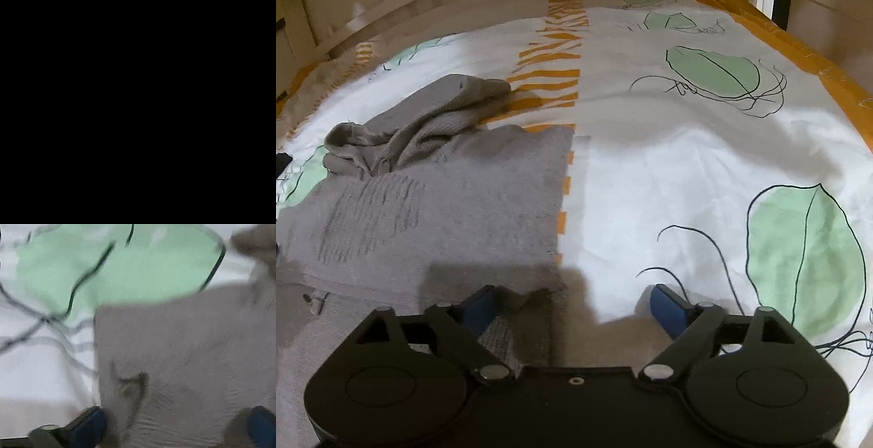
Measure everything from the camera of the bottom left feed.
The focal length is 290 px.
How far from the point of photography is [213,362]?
16.2 centimetres

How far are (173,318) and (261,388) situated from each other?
0.07 metres

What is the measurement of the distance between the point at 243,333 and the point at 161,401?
73 millimetres

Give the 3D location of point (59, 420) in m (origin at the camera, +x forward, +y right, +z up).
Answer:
(0.150, -0.044, -0.046)

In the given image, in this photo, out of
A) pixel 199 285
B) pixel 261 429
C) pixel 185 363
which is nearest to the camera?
pixel 261 429

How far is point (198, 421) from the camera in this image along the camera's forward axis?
139 mm

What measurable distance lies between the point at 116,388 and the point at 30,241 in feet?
0.75

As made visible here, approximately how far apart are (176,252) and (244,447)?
7.97 inches

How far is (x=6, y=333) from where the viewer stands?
196 millimetres

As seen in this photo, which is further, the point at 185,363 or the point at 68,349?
the point at 68,349

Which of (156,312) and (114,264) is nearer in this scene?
(156,312)

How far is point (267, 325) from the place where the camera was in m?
0.18

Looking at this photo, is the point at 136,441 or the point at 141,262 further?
the point at 141,262

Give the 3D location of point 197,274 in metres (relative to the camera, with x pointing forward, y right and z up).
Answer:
(0.250, 0.053, 0.055)

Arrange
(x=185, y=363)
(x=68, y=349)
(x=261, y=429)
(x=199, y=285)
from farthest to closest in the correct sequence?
(x=199, y=285)
(x=68, y=349)
(x=185, y=363)
(x=261, y=429)

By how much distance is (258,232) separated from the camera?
0.743 feet

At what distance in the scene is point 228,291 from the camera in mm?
213

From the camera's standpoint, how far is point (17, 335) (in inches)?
7.66

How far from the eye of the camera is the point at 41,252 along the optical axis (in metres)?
0.28

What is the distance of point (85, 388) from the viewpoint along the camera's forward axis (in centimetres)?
16.7

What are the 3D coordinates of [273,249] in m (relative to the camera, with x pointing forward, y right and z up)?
(0.220, 0.113, 0.075)

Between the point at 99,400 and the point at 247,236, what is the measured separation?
19.3 centimetres

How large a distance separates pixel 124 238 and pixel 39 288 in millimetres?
123
